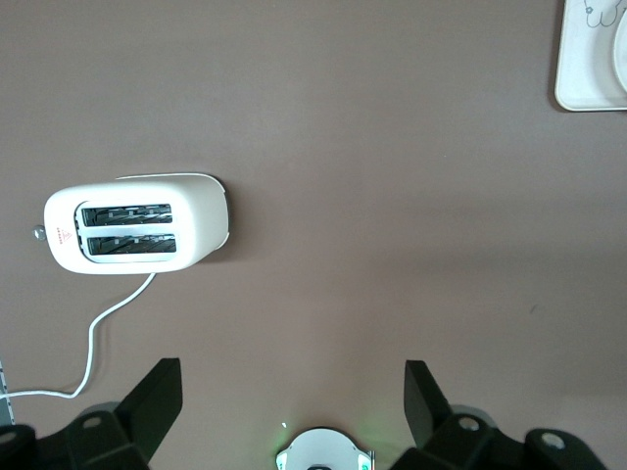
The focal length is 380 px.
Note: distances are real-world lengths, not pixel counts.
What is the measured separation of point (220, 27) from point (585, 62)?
0.574 meters

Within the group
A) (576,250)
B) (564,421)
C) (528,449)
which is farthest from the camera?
(564,421)

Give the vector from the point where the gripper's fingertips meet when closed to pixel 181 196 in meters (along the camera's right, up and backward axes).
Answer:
(-0.171, 0.120, -0.346)

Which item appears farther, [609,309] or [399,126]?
[609,309]

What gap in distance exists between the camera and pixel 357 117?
2.048 ft

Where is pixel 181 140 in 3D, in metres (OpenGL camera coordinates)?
(-0.231, 0.169, -0.649)

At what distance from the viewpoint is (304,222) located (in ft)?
2.189

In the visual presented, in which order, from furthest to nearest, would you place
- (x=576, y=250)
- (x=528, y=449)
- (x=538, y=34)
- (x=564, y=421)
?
(x=564, y=421) > (x=576, y=250) > (x=538, y=34) > (x=528, y=449)

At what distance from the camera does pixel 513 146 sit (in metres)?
0.619

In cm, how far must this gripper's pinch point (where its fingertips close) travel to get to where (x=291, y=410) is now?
64.9

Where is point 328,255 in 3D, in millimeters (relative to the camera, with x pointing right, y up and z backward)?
(21, -28, -677)

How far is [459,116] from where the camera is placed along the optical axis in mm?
614

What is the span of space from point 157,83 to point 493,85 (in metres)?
0.549

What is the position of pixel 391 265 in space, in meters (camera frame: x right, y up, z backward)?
(0.133, -0.047, -0.675)

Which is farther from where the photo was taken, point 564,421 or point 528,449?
point 564,421

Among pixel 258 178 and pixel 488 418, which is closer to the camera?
pixel 258 178

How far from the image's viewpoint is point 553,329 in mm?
682

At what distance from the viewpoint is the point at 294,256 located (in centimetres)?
68.1

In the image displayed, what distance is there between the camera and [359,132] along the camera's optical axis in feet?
2.064

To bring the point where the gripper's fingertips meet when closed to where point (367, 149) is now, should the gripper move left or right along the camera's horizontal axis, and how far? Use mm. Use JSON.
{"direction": "right", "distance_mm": 96}

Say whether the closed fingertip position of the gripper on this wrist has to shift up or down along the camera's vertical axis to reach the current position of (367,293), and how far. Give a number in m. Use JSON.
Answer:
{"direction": "down", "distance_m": 0.036}

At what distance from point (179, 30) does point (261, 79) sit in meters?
0.152

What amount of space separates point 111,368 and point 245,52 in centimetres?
65.1

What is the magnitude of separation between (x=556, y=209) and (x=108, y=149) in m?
0.778

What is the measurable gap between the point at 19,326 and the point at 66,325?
0.098 meters

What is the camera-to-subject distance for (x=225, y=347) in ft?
2.388

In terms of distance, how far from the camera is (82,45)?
0.625 meters
